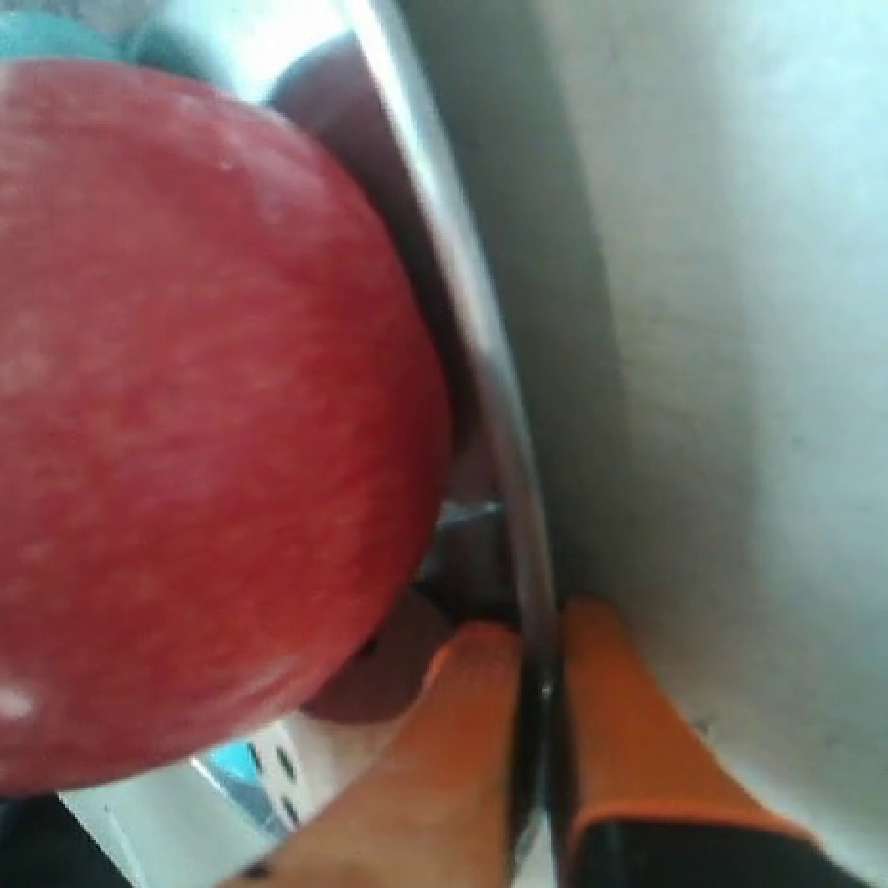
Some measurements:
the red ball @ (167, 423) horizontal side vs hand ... Left.
